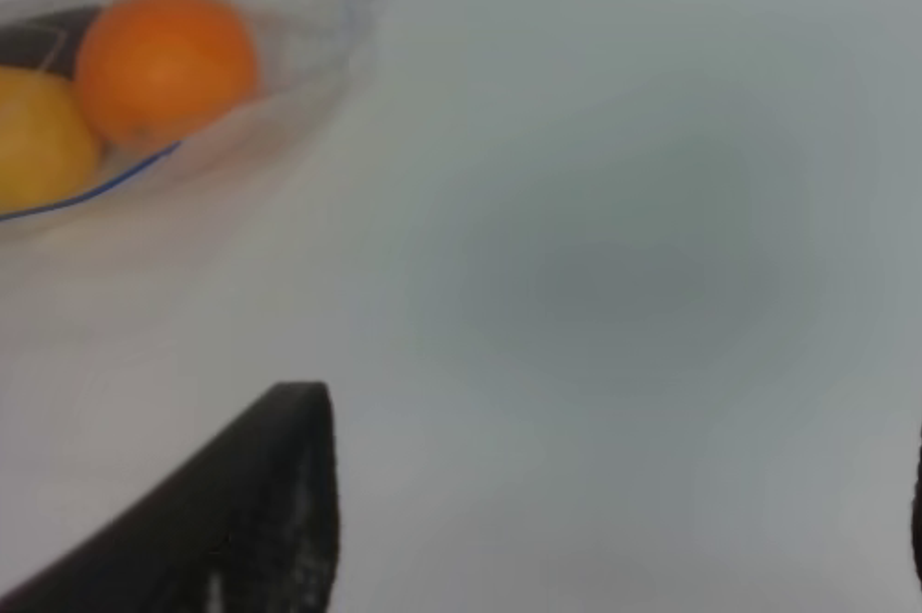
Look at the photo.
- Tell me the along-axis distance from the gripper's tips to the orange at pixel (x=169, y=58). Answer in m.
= 0.363
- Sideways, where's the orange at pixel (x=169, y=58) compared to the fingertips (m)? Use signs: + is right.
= -0.180
